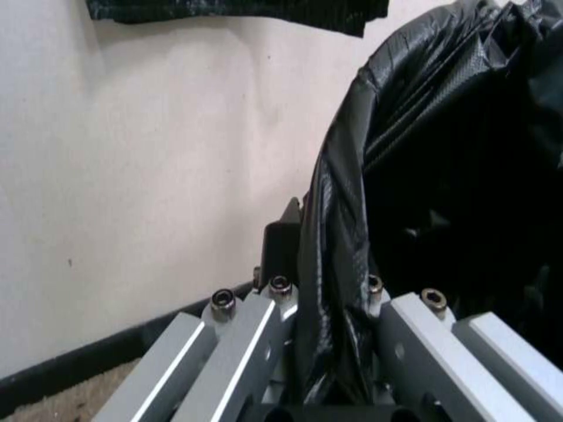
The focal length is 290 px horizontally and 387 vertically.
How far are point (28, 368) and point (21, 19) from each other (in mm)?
340

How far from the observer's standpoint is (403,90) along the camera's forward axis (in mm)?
136

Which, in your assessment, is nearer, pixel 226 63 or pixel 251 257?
pixel 226 63

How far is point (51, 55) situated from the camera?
268 mm

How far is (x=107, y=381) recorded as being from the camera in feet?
1.409

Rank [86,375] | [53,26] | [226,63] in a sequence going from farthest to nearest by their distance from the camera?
[86,375] → [226,63] → [53,26]

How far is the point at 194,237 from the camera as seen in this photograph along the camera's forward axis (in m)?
0.426

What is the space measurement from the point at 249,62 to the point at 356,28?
0.480 feet

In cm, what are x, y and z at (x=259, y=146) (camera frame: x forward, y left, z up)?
(41.5, 3.2, 7.0)

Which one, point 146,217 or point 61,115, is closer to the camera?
point 61,115

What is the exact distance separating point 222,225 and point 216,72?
0.564 feet

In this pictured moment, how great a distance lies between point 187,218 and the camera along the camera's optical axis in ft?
1.341

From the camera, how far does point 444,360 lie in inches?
2.72

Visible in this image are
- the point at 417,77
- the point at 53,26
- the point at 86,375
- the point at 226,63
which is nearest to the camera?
the point at 417,77

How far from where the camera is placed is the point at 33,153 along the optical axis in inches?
11.53

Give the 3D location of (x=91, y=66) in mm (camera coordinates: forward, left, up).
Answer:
(286, 191, 110)

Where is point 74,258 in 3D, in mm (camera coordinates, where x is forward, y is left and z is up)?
(356, 260, -44)

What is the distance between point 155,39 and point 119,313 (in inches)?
11.64

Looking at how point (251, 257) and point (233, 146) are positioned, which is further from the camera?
point (251, 257)

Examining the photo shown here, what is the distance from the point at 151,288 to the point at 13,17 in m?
0.281

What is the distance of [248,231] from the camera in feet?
1.539

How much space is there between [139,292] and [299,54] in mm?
343

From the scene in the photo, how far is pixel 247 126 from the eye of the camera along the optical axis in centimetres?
39.3
